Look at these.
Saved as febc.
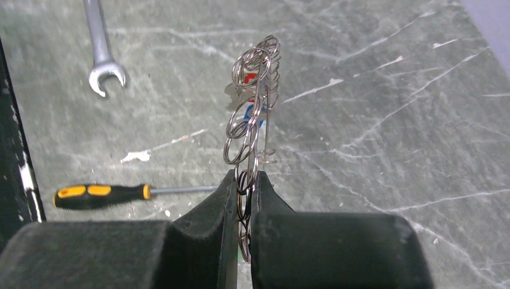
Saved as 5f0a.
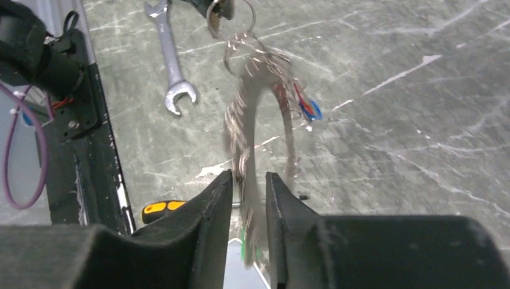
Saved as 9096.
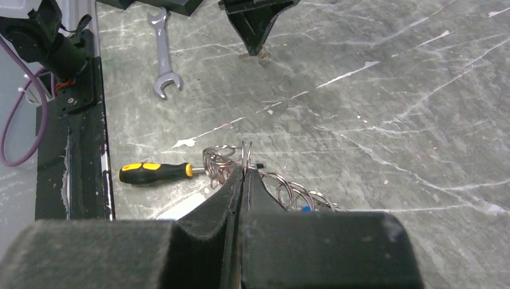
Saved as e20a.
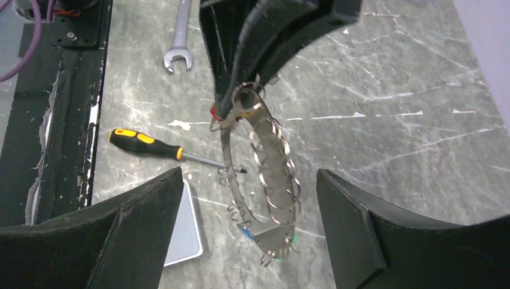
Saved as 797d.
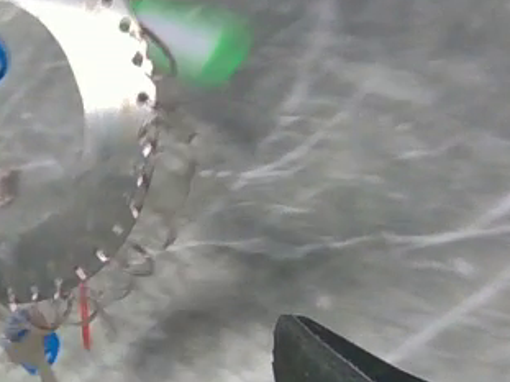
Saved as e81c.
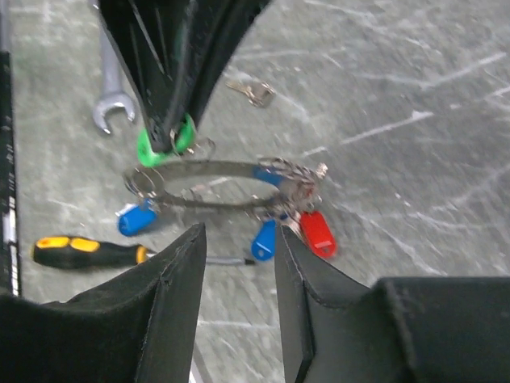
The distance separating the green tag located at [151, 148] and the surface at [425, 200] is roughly 0.25m.
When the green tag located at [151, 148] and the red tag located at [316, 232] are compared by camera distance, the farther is the red tag.
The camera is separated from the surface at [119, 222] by 0.33m.
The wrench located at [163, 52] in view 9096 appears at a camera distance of 0.48m.
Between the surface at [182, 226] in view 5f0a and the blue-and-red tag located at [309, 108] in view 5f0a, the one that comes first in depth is the surface at [182, 226] in view 5f0a.
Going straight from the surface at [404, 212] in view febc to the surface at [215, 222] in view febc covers 0.36m.
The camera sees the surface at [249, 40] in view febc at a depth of 0.39m.
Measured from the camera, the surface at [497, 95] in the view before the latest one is 0.29m away.
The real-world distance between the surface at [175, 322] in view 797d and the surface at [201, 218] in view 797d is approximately 0.05m.
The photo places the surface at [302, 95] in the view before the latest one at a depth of 0.34m.
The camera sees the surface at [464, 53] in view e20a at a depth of 0.53m.
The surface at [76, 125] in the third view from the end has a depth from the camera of 0.39m.
